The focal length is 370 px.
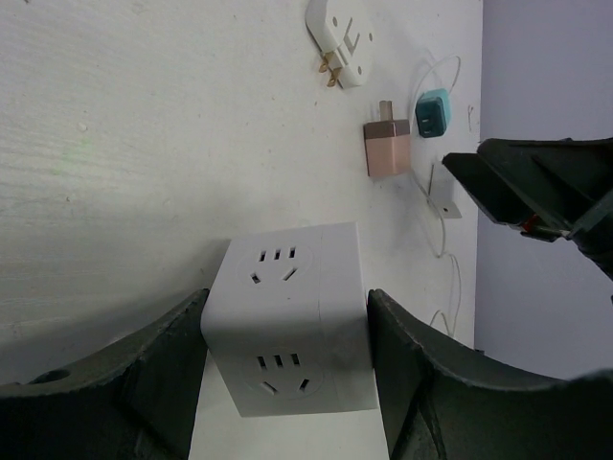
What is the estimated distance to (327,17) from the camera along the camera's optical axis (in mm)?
230

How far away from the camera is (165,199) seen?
0.514ft

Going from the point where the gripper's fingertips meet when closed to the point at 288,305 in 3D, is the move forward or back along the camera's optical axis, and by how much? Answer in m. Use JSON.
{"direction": "back", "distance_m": 0.022}

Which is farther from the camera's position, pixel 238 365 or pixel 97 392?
pixel 238 365

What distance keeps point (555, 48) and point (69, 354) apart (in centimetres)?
87.2

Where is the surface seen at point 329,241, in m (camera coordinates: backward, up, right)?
(-0.154, -0.003, 0.007)

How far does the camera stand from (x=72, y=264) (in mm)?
127

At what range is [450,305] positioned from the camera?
0.552 meters

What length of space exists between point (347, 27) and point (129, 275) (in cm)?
21.0

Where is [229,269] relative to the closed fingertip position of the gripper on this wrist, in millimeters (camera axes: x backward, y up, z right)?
(-1, 10, -25)

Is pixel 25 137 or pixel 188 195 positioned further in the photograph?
pixel 188 195

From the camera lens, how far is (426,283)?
0.456 m

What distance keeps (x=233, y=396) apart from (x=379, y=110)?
269mm

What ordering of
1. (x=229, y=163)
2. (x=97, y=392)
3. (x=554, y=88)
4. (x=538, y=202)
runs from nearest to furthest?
(x=97, y=392) → (x=229, y=163) → (x=538, y=202) → (x=554, y=88)

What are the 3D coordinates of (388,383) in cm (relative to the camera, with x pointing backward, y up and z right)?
(-11.1, -4.5, 2.3)

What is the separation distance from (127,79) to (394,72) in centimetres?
27.9

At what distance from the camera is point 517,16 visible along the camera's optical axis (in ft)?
2.391

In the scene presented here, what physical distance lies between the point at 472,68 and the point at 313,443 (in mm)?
639

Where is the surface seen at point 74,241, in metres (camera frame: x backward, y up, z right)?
(-0.128, -0.003, -0.082)

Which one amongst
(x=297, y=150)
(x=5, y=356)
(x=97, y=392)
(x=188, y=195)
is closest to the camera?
(x=97, y=392)

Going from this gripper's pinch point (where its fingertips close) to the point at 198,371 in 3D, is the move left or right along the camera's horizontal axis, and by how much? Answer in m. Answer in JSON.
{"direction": "left", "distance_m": 0.030}

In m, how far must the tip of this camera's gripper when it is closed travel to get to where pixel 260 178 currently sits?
0.081

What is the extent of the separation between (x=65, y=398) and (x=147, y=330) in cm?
4.6

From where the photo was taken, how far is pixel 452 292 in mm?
561

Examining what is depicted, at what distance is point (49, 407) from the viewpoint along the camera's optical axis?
0.053 metres

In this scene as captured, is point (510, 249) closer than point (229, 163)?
No

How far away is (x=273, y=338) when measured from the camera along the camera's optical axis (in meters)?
0.128
